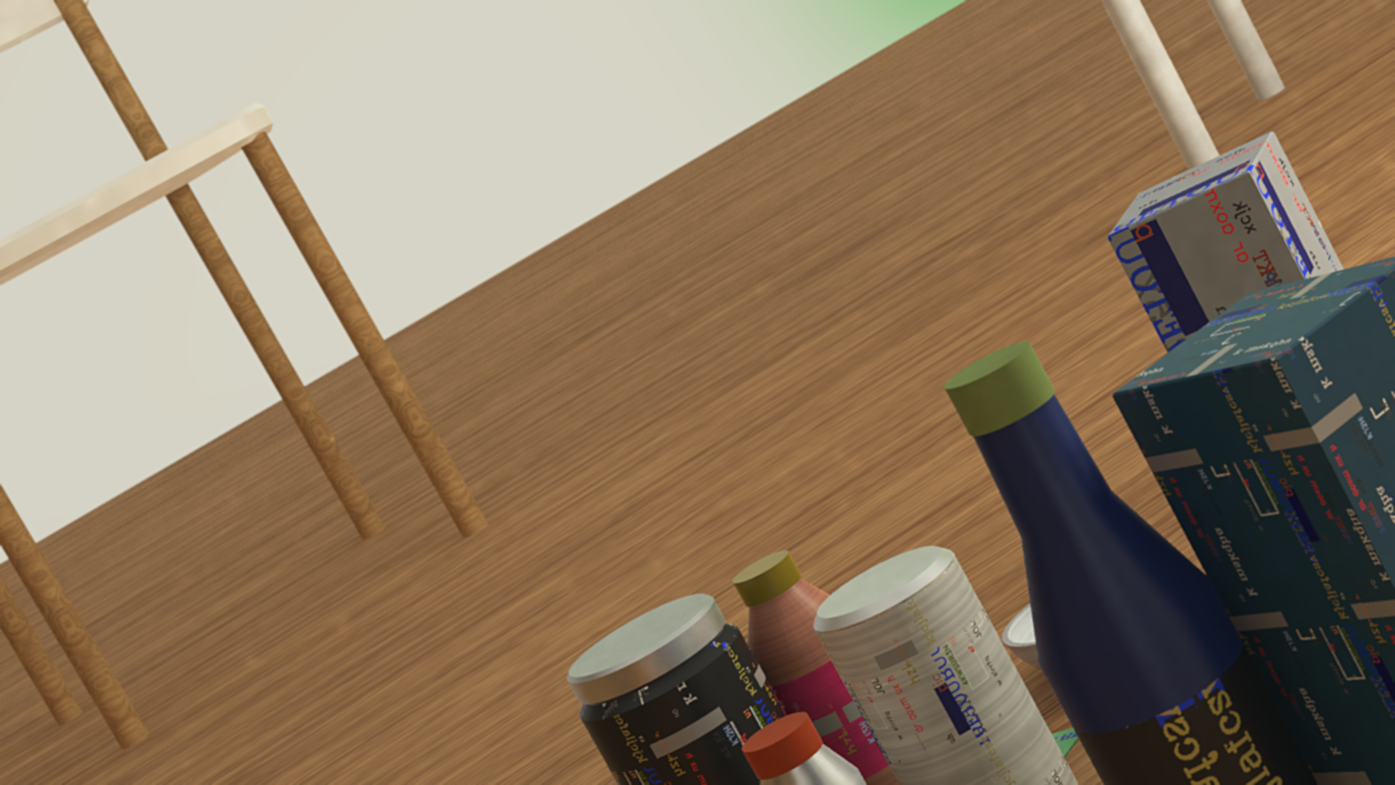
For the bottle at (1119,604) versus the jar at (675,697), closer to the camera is the bottle.
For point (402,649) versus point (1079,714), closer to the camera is point (1079,714).
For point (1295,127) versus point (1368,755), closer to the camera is point (1368,755).
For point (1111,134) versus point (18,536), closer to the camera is point (18,536).
